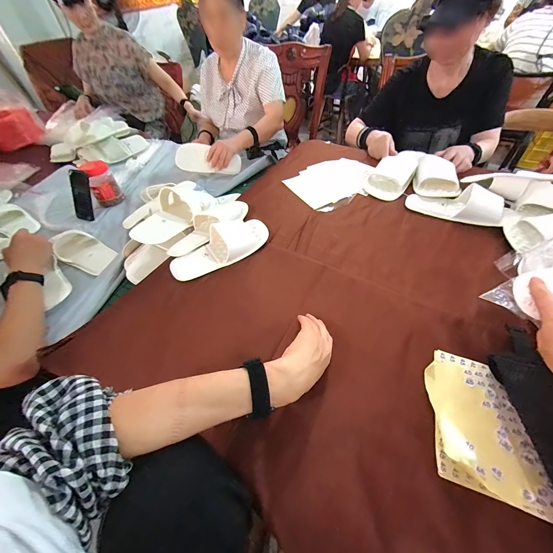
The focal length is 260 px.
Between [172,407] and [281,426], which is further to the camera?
[281,426]

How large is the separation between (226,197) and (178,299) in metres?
0.52

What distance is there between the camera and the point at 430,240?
0.58 m

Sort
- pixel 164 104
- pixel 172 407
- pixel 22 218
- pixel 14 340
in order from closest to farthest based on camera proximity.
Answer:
pixel 172 407
pixel 14 340
pixel 22 218
pixel 164 104

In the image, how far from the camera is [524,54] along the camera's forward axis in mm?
1430

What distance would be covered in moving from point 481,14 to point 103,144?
138.4cm

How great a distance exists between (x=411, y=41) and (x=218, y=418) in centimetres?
205.7

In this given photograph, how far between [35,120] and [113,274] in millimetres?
1209

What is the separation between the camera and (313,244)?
595 mm

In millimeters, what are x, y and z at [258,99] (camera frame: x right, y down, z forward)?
(-76, -738, 1070)

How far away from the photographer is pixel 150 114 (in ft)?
5.23

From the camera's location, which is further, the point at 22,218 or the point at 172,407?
the point at 22,218

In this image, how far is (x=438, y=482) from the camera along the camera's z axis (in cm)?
30.3

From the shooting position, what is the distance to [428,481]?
303 mm

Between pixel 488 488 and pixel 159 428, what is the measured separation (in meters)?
0.37

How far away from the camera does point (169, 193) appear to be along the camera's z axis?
679mm

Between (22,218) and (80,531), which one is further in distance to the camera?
(22,218)

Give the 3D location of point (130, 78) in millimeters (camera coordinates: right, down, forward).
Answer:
(-826, -1117, 1447)

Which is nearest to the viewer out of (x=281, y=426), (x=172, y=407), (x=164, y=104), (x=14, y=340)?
(x=172, y=407)

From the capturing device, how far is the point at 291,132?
5.134ft

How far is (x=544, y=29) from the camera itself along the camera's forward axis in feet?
4.51

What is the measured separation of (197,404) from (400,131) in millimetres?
1162

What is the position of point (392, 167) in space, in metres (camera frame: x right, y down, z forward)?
(0.332, -0.313, 0.734)
